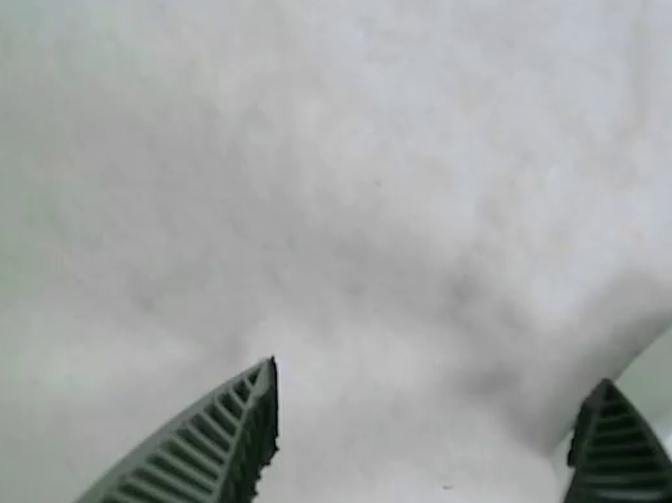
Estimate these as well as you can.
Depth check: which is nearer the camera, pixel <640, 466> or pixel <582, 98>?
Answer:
Pixel <640, 466>
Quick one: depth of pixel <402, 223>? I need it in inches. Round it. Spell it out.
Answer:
Five inches
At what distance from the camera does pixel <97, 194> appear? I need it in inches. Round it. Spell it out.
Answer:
Five inches
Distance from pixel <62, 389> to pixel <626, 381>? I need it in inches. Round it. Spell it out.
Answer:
Five inches
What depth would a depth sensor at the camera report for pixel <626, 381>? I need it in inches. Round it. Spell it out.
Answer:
Five inches
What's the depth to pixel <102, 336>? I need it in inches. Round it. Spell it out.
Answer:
Five inches
